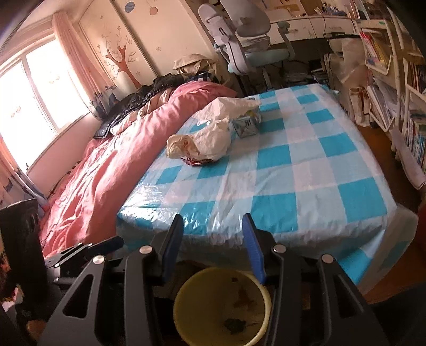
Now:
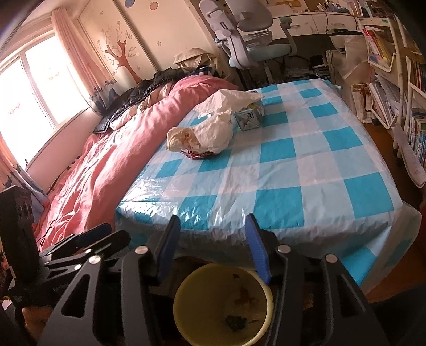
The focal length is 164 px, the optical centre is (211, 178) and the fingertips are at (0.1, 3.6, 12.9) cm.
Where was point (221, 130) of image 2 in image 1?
[219, 138]
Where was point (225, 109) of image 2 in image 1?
[223, 117]
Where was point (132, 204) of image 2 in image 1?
[133, 210]
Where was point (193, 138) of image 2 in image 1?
[192, 145]
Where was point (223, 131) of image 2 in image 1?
[221, 138]
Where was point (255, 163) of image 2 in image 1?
[253, 169]
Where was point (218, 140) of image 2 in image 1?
[217, 147]
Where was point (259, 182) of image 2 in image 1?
[256, 189]
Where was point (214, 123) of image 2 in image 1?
[213, 131]
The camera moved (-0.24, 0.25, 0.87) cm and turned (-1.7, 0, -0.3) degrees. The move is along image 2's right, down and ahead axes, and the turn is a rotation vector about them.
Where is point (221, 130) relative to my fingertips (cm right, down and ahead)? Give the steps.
Match in image 1: (219, 138)
Lens distortion: small
With the camera's turn undone = (219, 138) rotated by (1.7, 0, 0.3) degrees = (219, 133)
Disparity in y = 133 − 130 = 3 px, too small to triangulate
Depth by eye ≈ 27.7 cm
Right of the camera ≈ 1.6 cm
Down from the camera ≈ -8.4 cm
From the fingertips = (right, down, depth) − fingertips = (1.6, -8.4, 27.7) − (0.1, 3.6, 12.9) = (1.5, -12.0, 14.8) cm
Between the fingers? no
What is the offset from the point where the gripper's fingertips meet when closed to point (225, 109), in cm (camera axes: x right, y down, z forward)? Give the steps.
Match in image 1: (223, 117)
Lens distortion: small
With the camera's turn undone = (223, 117) rotated by (1.7, 0, 0.3) degrees = (223, 111)
Disparity in x = 223 − 225 = -2 px, too small to triangulate
Depth by eye ≈ 30.7 cm
Right of the camera ≈ 2.6 cm
Down from the camera ≈ -13.9 cm
From the fingertips = (right, down, depth) − fingertips = (2.6, -13.9, 30.7) − (0.1, 3.6, 12.9) = (2.5, -17.5, 17.8) cm
Between the fingers? no
